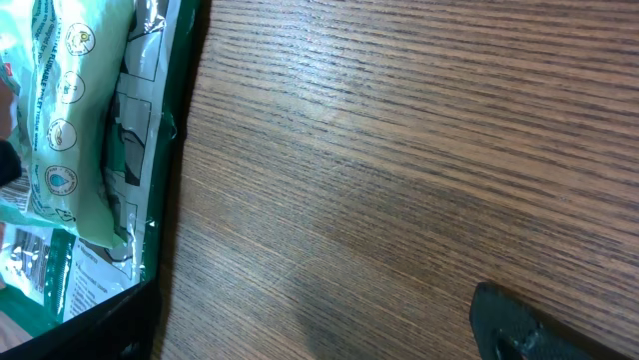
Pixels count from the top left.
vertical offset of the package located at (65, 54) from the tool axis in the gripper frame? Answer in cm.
The up/down move of the end effector in its own frame that lines it up with the package located at (65, 54) is 6.3 cm up.

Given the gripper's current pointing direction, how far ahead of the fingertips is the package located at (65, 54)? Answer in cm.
Only counting the approach direction, the package located at (65, 54) is forward of the fingertip plane by 6.3 cm.

